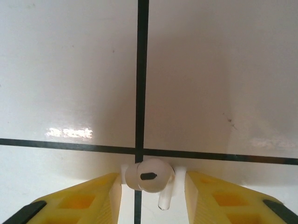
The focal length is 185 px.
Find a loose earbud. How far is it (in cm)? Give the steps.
Pixel: (149, 176)
Edges: (146, 190), (166, 162)
Span in pixels = √((166 − 146)² + (190 − 162)²) = 34 px
Actual span ≈ 1.5 cm
Depth = focal length × actual span ÷ span in pixels = 185 × 1.5 ÷ 34 = 8.2 cm
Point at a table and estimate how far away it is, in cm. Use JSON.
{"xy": [70, 70], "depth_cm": 7.5}
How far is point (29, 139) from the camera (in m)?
0.090
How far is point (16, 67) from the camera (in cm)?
7.6
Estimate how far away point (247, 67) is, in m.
0.071
